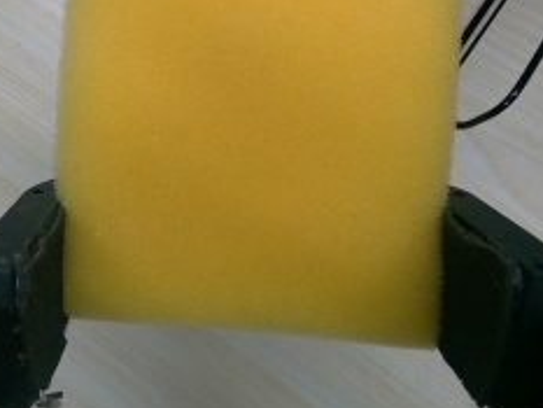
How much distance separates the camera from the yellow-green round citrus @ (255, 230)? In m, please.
no yellow-green round citrus visible
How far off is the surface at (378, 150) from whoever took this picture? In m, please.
0.084 metres
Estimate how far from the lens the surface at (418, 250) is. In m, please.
0.088 metres
